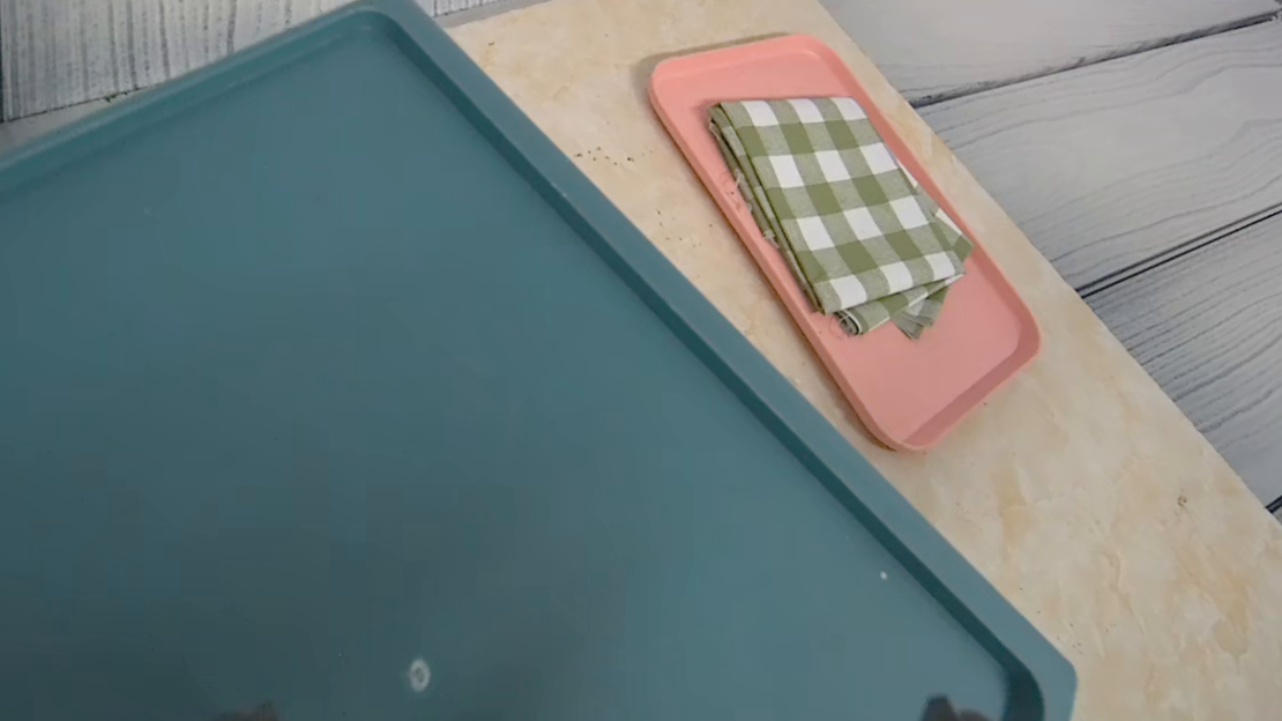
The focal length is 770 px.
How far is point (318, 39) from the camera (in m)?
0.16
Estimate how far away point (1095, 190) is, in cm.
67.5
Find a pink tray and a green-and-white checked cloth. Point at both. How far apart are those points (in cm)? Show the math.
Pink tray: pixel (909, 383), depth ≈ 51.1 cm
Green-and-white checked cloth: pixel (870, 243), depth ≈ 54.4 cm
Offset across the image ≈ 8.9 cm
Depth offset = 54.4 - 51.1 = 3.3 cm
Straight-line distance = √(offset across the image² + depth offset²) = √(8.9² + 3.3²) = 9.5 cm
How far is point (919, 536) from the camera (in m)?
0.16
